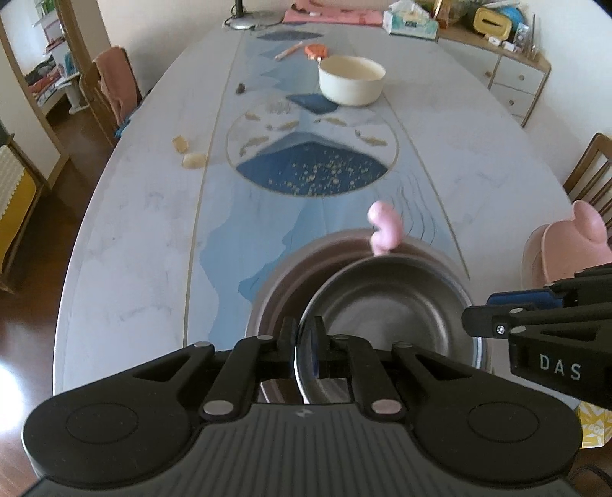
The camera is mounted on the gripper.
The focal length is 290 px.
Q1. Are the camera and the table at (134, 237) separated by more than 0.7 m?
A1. No.

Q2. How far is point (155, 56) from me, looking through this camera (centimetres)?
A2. 92.4 cm.

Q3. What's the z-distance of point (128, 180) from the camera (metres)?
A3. 0.358 m.

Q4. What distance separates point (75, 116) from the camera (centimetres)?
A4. 201.0 cm.

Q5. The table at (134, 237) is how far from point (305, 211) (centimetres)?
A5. 21.2 cm.

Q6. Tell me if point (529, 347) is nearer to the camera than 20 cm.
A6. Yes.

